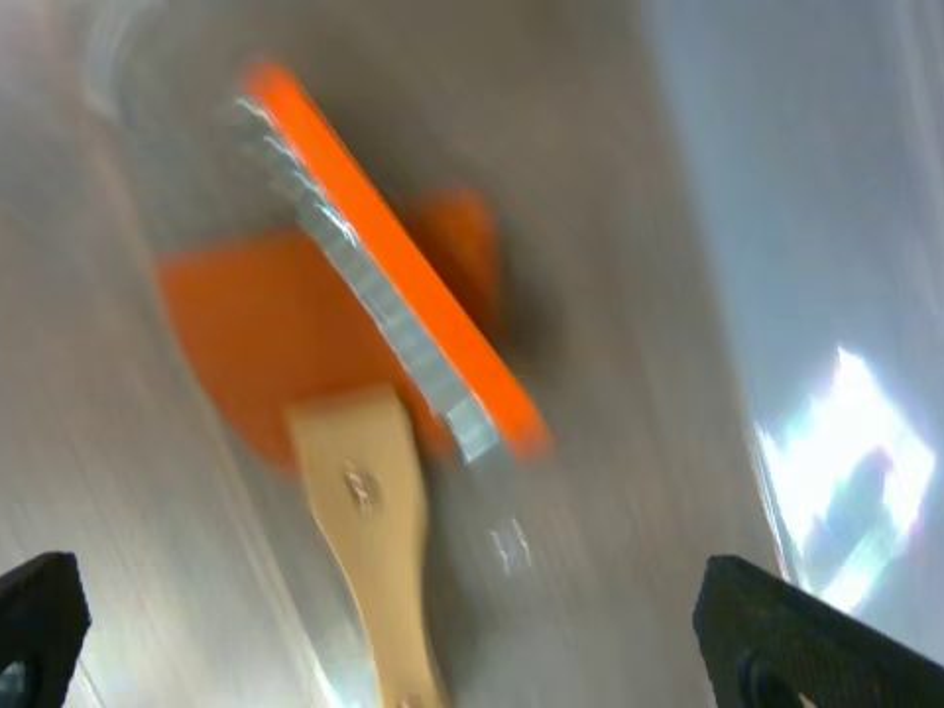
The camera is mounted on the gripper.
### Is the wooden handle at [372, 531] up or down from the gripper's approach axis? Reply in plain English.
Go down.

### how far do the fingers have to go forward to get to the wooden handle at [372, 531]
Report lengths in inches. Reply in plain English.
3.2 in forward.

